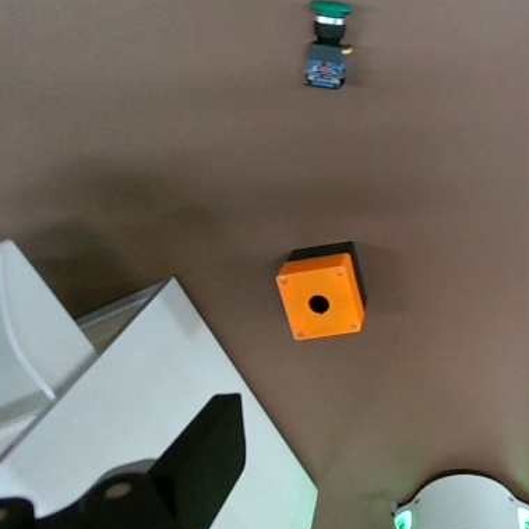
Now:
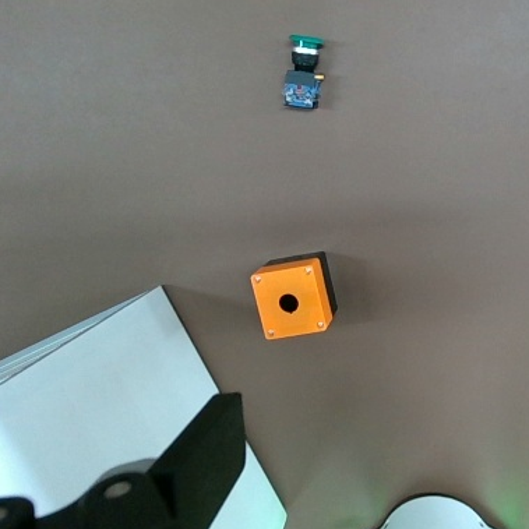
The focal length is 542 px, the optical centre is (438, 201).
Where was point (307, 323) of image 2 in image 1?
[339, 323]
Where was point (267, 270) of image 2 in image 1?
[294, 269]
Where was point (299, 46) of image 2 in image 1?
[322, 16]
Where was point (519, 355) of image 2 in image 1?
out of view
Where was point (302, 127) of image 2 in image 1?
[327, 108]
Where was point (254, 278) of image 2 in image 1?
[280, 278]
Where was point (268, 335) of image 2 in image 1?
[297, 336]
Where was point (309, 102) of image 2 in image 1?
[335, 81]
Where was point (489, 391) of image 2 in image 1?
[524, 378]
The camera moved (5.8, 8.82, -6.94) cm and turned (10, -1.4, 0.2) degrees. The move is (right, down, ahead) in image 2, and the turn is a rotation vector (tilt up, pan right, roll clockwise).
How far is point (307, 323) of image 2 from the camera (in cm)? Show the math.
In image 1: (339, 323)
Lens distortion: small
Without the rotation = (339, 323) rotated by (-10, 1.4, -0.2) degrees = (348, 427)
Disparity in y = 427 − 323 = 104 px
Pixels from centre = 427 − 201 = 226 px
Depth = (focal length × move down − pixels from centre × move ahead) ÷ disparity = (542 × 8.82 − 226 × (-6.94)) ÷ 104 = (4780.44 − (-1568.44)) ÷ 104 = 6348.88 ÷ 104 = 61.0 cm
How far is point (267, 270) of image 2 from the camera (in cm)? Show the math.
In image 1: (294, 269)
Lens distortion: small
Without the rotation = (294, 269) rotated by (-10, 1.4, -0.2) degrees = (303, 368)
Disparity in y = 368 − 270 = 98 px
Pixels from centre = 368 − 201 = 167 px
Depth = (focal length × move down − pixels from centre × move ahead) ÷ disparity = (542 × 8.82 − 167 × (-6.94)) ÷ 98 = (4780.44 − (-1158.98)) ÷ 98 = 5939.42 ÷ 98 = 60.6 cm
